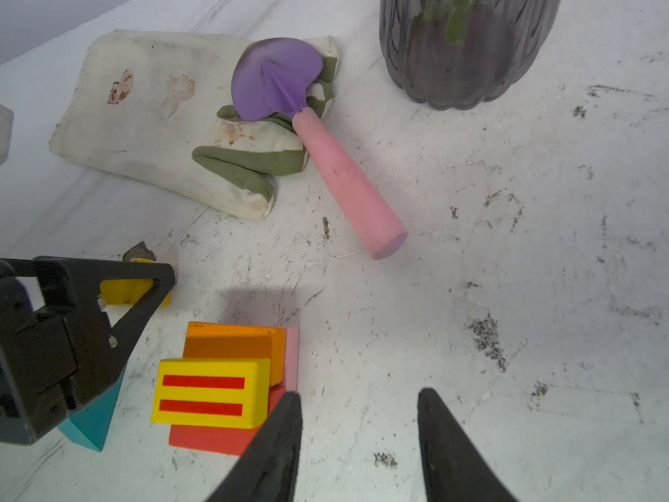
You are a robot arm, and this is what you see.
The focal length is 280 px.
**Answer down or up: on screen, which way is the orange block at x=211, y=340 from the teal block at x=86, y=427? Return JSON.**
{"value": "up"}

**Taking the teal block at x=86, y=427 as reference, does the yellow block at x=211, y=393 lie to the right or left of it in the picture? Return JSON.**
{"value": "right"}

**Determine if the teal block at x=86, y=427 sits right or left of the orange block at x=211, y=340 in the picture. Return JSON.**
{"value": "left"}

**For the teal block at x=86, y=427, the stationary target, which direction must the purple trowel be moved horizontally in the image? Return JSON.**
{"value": "left"}

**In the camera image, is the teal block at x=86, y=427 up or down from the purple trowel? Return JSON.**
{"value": "down"}

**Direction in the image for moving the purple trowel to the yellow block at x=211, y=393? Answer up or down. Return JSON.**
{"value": "down"}

